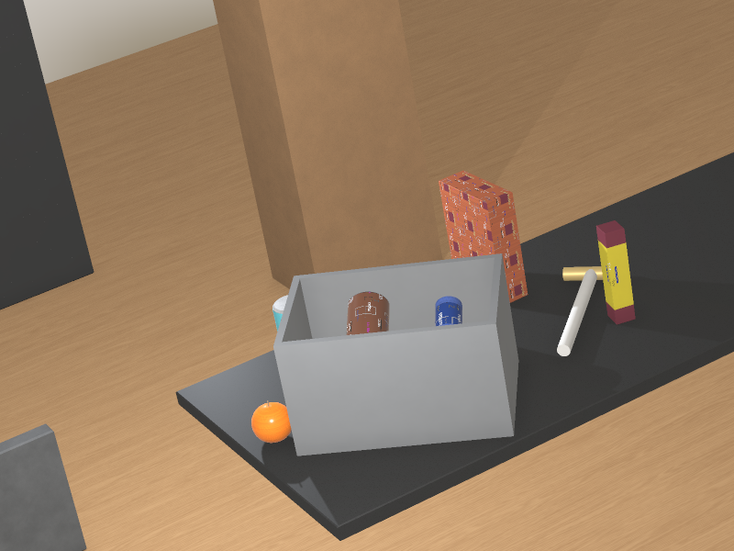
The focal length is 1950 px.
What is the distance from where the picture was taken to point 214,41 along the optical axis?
789.0 cm

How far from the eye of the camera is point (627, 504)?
4.47 m

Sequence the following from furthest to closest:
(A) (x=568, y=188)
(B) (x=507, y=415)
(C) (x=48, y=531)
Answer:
(A) (x=568, y=188) > (C) (x=48, y=531) > (B) (x=507, y=415)

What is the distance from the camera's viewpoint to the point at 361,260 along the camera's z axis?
5.61m

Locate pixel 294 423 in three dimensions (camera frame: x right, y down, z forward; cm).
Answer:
(-12.6, 25.6, 336.0)

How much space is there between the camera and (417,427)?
10.953 feet

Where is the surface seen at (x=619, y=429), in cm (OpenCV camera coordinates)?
(61.8, 37.6, 476.1)

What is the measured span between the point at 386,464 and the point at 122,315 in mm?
2599

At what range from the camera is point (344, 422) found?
334.9 cm

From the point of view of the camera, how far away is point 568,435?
15.666ft

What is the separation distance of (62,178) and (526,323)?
260.2 centimetres

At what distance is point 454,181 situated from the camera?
3.77 m

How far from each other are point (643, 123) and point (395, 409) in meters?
3.28

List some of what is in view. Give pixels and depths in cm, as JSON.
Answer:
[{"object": "box", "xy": [483, 225], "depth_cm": 369.8}]

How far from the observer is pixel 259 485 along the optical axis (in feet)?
15.79

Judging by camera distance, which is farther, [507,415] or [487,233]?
[487,233]

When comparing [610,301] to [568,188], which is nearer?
[610,301]

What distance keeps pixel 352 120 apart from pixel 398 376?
7.320ft
